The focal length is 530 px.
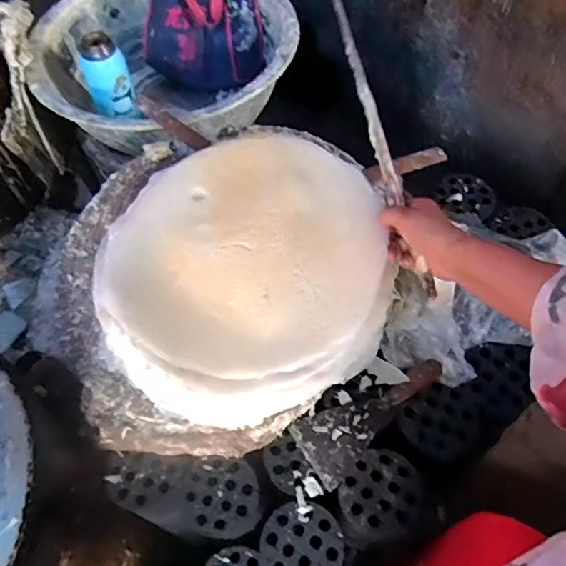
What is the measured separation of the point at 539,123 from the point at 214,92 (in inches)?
34.22

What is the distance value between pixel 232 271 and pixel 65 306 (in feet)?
0.77

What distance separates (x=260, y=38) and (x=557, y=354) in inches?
36.05

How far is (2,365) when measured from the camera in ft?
1.89

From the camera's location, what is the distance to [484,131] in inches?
61.88

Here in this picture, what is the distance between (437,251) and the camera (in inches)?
21.32

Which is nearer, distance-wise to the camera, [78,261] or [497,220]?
[78,261]

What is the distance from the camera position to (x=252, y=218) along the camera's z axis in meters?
0.66

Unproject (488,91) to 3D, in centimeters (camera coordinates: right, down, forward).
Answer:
(54.1, -50.5, 139.5)

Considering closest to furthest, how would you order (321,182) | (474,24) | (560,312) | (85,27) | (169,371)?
(560,312)
(169,371)
(321,182)
(85,27)
(474,24)

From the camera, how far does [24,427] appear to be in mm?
528

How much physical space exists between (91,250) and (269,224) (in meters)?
0.26

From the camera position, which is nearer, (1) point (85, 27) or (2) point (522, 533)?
(2) point (522, 533)

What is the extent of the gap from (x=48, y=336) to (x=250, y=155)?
0.36m

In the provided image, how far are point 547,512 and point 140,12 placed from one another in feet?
4.74

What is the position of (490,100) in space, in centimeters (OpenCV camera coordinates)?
(55.7, -49.0, 142.2)

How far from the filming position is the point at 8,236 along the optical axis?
117.4 centimetres

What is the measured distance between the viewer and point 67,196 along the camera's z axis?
1.23 meters

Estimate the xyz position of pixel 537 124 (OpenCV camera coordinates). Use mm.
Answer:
(676, -421, 1409)

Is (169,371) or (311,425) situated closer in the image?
(169,371)

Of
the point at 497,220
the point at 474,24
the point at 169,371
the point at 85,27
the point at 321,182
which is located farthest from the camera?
the point at 474,24

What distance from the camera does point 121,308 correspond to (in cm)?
60.4

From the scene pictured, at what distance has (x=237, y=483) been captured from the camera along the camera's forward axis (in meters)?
0.66
